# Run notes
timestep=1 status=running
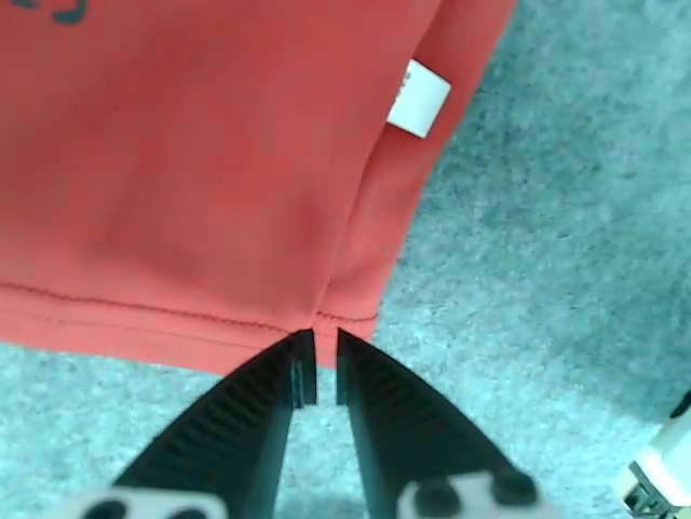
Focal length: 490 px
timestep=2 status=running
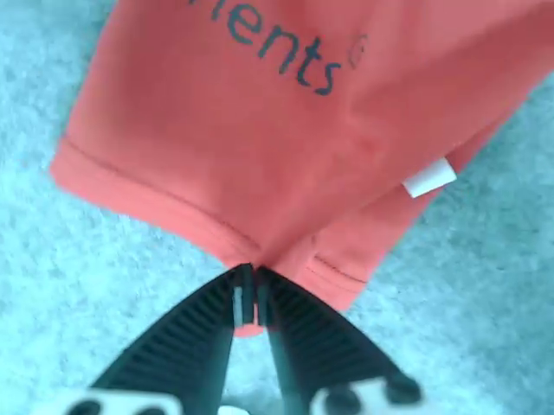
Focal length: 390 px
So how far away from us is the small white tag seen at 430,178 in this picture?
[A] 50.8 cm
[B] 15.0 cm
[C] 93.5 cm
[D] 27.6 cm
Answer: B
